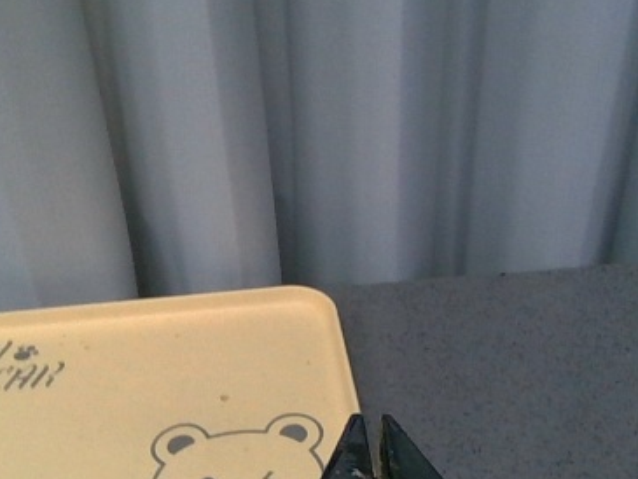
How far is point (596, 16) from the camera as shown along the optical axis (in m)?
0.46

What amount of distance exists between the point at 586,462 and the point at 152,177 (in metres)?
0.34

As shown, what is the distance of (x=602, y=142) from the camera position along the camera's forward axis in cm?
49.5

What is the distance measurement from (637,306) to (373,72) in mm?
255

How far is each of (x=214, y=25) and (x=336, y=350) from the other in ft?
0.73

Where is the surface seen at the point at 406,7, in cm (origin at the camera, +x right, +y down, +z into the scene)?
(5.6, -14.8, 45.7)

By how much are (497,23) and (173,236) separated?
0.892 feet

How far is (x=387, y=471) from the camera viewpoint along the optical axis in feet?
0.28

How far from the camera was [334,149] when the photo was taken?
0.52 meters

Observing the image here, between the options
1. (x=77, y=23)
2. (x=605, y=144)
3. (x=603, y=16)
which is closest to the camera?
(x=77, y=23)

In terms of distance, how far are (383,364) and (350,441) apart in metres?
0.38

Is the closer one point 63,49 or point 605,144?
point 63,49

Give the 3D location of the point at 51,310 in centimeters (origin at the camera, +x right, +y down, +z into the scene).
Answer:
(-20.0, 5.3, 51.1)

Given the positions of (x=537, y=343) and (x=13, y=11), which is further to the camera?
(x=537, y=343)

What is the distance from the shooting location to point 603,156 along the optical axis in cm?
50.3

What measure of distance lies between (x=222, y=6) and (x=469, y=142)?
19.7cm

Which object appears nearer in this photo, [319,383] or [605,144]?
[319,383]

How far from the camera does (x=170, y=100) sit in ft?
1.55

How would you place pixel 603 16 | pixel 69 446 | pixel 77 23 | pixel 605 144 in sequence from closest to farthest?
1. pixel 69 446
2. pixel 77 23
3. pixel 603 16
4. pixel 605 144

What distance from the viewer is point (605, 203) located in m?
0.53

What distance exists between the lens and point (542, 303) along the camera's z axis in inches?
20.47

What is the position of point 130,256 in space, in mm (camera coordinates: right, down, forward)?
(-140, 13, 513)

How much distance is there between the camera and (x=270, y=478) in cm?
36.8
